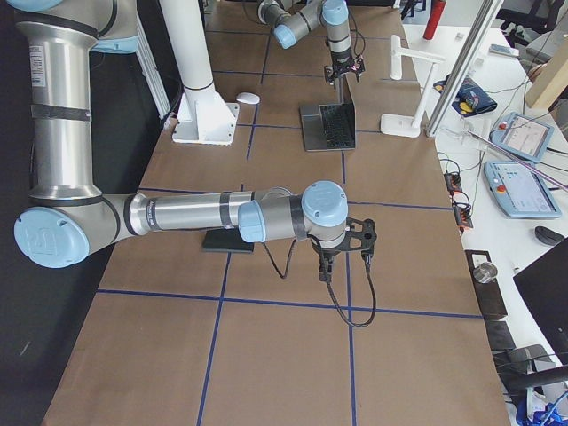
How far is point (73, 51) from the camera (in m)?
0.546
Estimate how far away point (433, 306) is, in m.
1.006
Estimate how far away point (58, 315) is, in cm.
101.1
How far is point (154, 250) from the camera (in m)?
1.120
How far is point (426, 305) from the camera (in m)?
1.011
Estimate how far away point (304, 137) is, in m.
1.441
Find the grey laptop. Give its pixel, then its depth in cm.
(326, 127), 146.7 cm
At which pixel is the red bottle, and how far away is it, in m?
(436, 12), 2.006 m
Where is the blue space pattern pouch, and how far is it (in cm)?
(470, 98), 172.4 cm
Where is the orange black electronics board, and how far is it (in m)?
(462, 212), 1.287 m
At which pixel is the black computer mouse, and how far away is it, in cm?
(543, 234), 125.0 cm
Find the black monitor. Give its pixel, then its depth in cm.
(541, 287), 91.0 cm
